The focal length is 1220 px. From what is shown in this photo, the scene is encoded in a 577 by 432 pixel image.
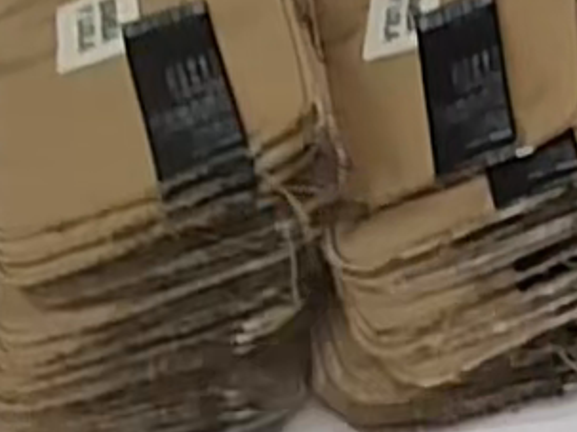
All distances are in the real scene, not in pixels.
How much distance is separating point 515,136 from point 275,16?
0.111 metres

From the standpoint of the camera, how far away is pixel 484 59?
0.470 m

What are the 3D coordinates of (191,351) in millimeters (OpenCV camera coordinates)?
(-37, 52, 482)

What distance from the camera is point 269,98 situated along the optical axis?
0.453 metres

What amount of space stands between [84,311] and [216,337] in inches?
1.99

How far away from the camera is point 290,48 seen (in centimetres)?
47.1

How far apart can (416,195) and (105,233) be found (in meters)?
0.113

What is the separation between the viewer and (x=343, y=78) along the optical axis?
0.509 meters

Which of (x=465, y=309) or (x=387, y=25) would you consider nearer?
(x=465, y=309)

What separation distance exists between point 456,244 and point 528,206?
1.17 inches

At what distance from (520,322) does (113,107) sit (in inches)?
6.82

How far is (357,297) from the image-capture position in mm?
456

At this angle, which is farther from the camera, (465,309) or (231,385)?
(231,385)

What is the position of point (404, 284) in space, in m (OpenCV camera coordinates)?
(0.042, 0.025, 0.446)

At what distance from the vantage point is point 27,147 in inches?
18.70

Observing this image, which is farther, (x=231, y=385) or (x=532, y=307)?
(x=231, y=385)

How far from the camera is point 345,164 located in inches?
18.89

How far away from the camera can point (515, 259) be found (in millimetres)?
440

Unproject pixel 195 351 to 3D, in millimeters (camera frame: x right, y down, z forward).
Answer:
(-35, 52, 482)

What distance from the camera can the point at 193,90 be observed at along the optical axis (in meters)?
0.467

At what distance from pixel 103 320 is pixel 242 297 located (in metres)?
0.052
